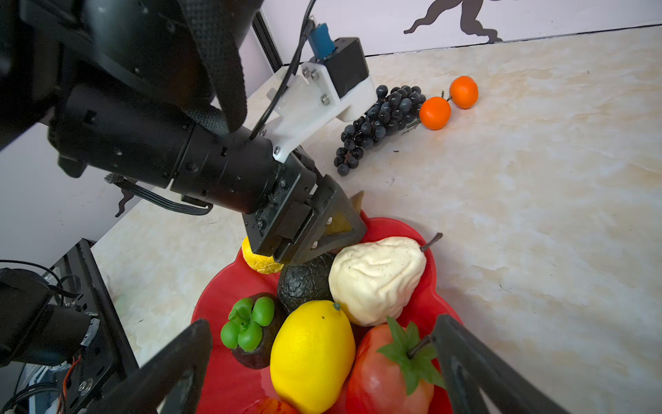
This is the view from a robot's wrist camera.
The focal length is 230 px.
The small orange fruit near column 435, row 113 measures 4.1 cm across.
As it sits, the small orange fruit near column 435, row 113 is 3.7 cm tall.
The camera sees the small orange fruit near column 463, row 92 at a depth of 33.4 cm.
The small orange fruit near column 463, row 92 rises 3.8 cm from the table.
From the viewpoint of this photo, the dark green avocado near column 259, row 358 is 20.9 cm away.
